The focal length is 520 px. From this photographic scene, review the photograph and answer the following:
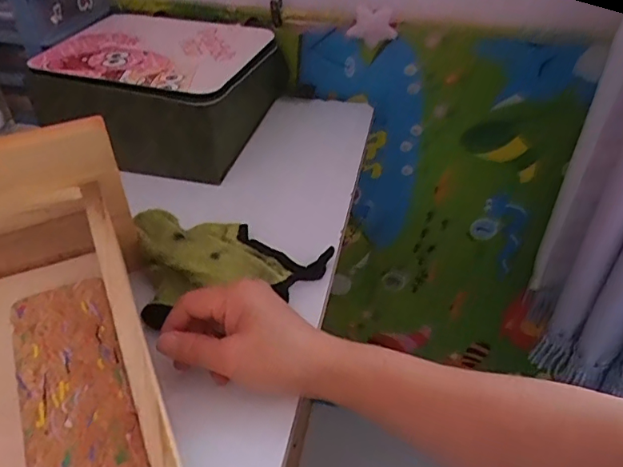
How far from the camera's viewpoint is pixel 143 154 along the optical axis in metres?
0.55

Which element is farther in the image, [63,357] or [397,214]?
[397,214]

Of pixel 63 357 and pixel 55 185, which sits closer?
pixel 63 357

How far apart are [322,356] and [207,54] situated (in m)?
0.35

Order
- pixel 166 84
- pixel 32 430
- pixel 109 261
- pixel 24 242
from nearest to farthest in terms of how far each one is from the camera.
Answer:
1. pixel 32 430
2. pixel 109 261
3. pixel 24 242
4. pixel 166 84

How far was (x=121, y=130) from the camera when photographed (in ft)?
1.75

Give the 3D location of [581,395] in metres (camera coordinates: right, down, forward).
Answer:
(0.169, 0.102, 0.329)

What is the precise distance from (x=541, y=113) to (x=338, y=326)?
504 millimetres

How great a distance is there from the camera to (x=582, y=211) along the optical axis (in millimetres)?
714

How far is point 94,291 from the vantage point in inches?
12.93

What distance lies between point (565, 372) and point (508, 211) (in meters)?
0.23

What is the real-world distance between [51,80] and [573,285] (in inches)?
26.48

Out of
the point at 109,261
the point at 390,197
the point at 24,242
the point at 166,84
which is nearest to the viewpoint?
the point at 109,261

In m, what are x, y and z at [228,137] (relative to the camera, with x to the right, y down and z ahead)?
(-0.088, -0.102, 0.546)

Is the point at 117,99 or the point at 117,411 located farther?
the point at 117,99

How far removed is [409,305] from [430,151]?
0.32 meters

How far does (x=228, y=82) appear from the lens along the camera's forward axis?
494 mm

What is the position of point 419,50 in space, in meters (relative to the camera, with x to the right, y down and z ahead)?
(0.132, -0.224, 0.636)

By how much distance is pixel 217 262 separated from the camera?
0.40 meters

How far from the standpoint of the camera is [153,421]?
10.45 inches

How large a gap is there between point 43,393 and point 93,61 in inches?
14.33

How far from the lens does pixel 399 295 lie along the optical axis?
0.89 meters

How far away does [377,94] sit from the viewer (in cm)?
66.2
